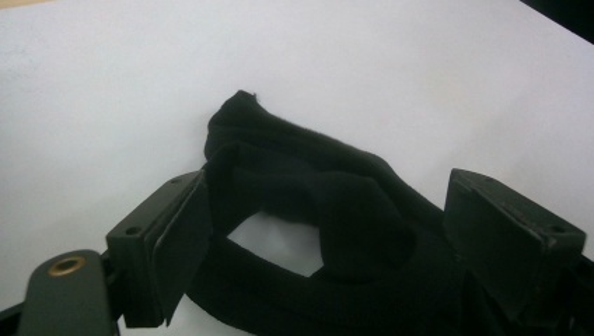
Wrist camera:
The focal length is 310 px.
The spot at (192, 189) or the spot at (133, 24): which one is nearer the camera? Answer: the spot at (192, 189)
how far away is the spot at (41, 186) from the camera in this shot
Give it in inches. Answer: about 6.7 inches
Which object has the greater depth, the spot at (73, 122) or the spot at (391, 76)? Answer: the spot at (391, 76)
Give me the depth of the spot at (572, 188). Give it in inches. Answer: about 9.8 inches
